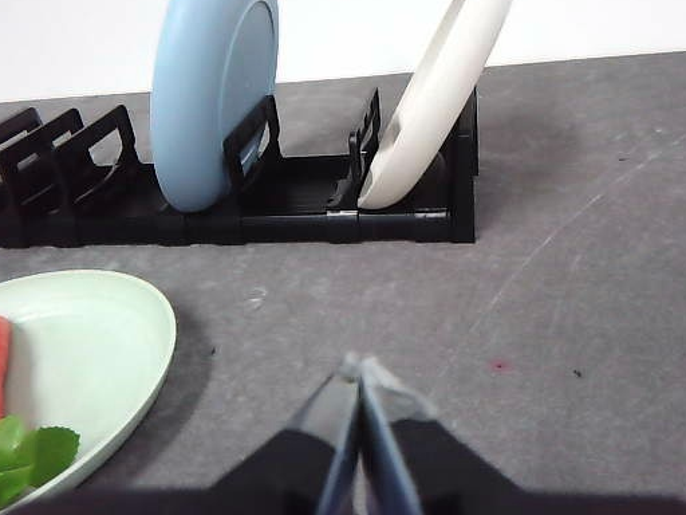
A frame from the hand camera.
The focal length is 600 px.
How do the spot at (193, 188) and the spot at (239, 369) compare, which is closer to the camera?
Answer: The spot at (239, 369)
How do the spot at (38, 180) and the spot at (464, 488) compare, which is closer to the camera?
Answer: The spot at (464, 488)
How do the spot at (391, 211) and the spot at (280, 373) compare, which is closer to the camera?
Answer: The spot at (280, 373)
distance the spot at (391, 211) and the spot at (200, 291)
I need it in mm.
Answer: 139 mm
How far apart, point to point, are the spot at (464, 488) and the spot at (239, 369) in mm?
Answer: 262 mm
